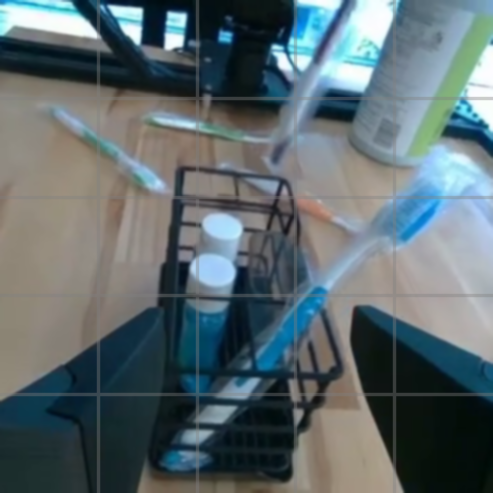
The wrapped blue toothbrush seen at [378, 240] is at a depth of 18.1 cm.
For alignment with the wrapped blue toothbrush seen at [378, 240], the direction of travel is right.
